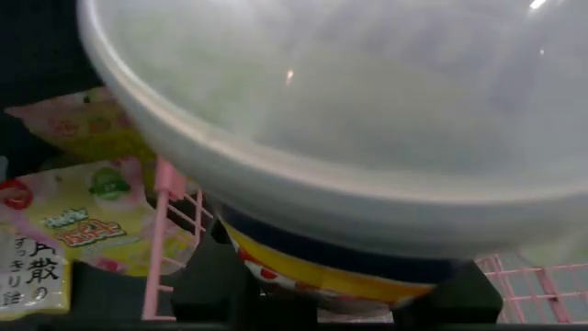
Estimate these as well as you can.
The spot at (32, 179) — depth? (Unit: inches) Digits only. 11.7
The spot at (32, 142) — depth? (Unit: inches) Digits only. 19.6
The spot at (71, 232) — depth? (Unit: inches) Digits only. 12.5
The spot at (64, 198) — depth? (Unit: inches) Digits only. 11.9
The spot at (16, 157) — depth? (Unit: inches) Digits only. 20.8
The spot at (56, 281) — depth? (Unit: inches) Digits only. 16.6
